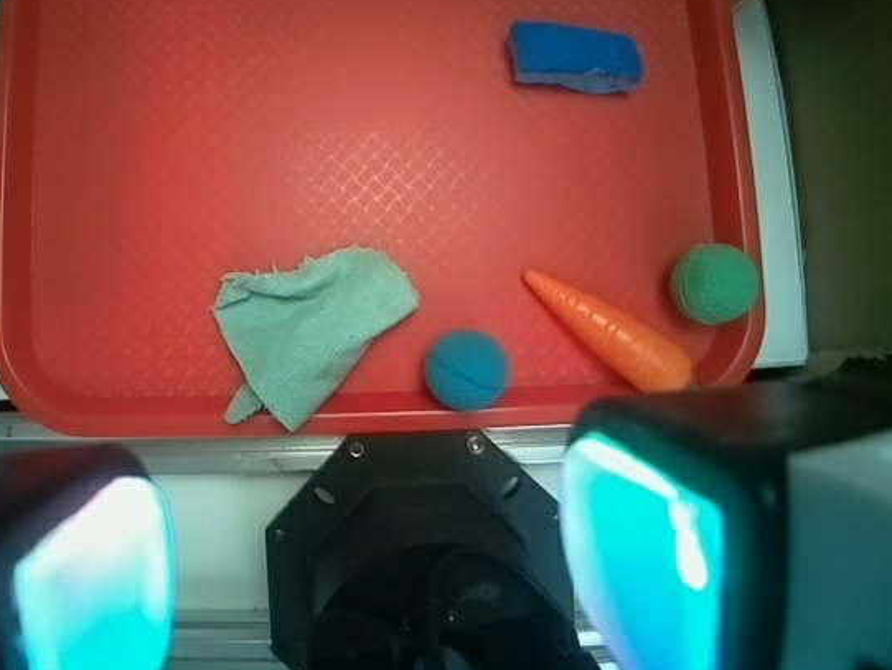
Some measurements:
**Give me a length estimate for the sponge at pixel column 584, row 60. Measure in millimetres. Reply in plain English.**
73 millimeters, roughly.

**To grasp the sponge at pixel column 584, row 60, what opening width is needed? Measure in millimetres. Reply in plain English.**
Probably around 34 millimeters.

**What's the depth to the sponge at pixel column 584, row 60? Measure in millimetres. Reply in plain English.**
The camera is 288 millimeters from the sponge at pixel column 584, row 60.

